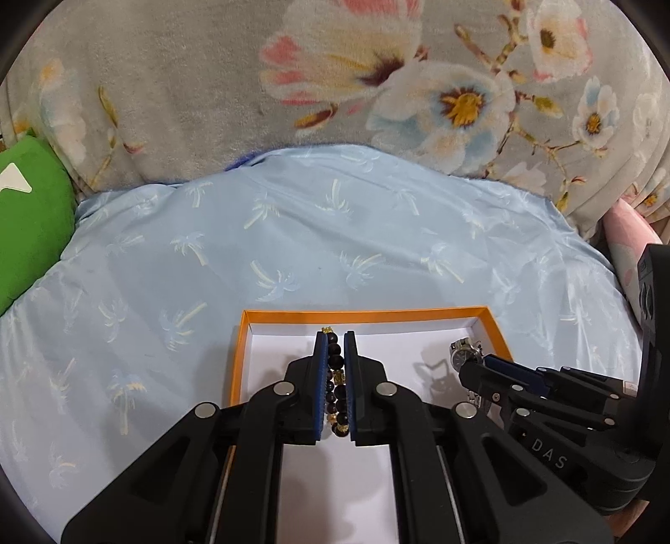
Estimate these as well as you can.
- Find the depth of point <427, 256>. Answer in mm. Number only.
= 262
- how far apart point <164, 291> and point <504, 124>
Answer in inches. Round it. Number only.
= 19
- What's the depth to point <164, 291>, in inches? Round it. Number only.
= 8
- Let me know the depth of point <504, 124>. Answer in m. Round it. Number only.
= 0.28
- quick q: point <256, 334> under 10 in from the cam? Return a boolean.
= true
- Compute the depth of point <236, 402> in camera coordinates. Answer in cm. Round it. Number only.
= 13
